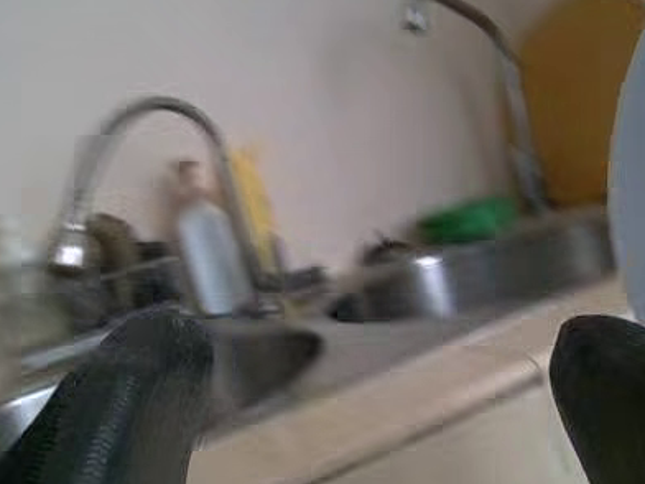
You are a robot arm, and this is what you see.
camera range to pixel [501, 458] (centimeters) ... 31.0
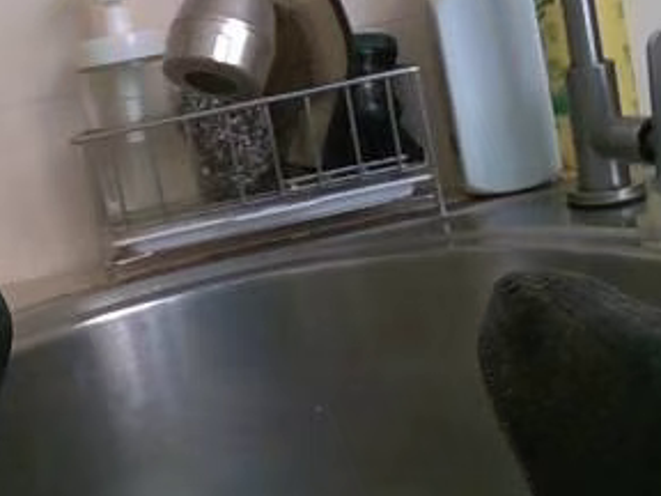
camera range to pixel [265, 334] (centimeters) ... 51.1
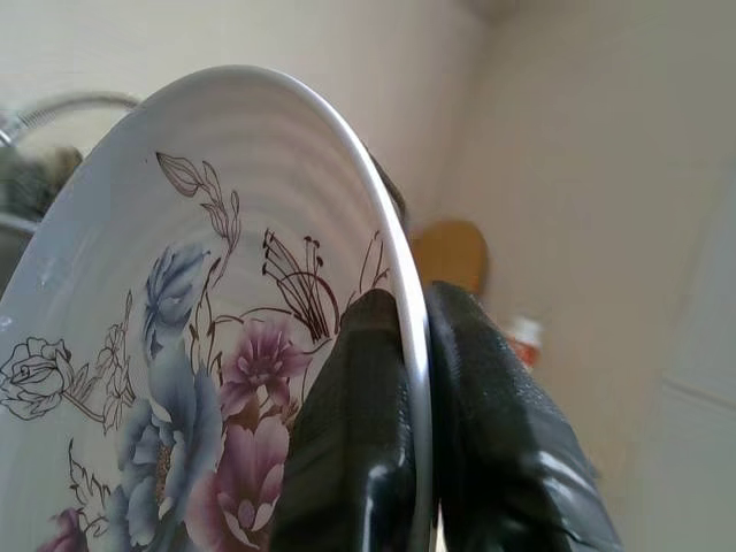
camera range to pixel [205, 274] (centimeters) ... 15.6
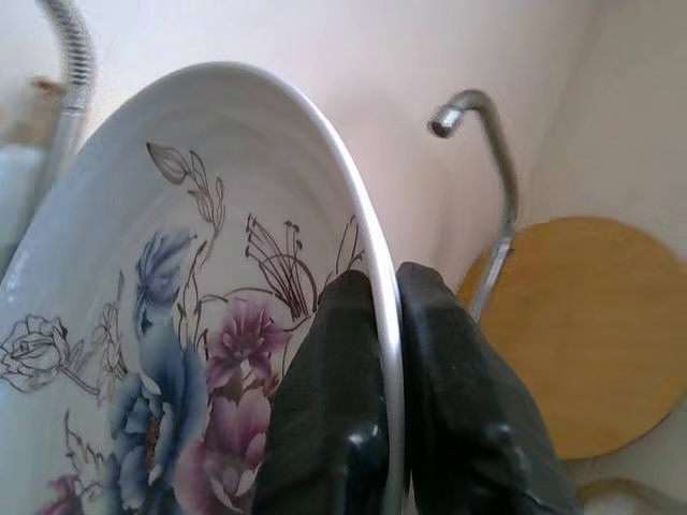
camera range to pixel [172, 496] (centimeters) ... 13.0
